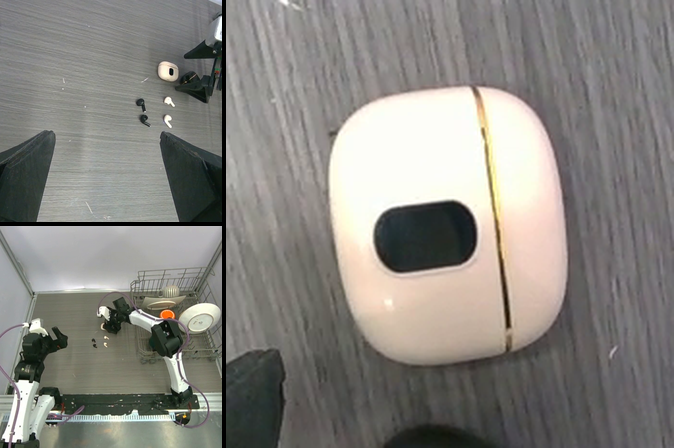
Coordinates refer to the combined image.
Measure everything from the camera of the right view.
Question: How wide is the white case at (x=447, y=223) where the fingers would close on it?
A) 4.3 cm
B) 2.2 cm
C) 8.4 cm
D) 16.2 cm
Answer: A)

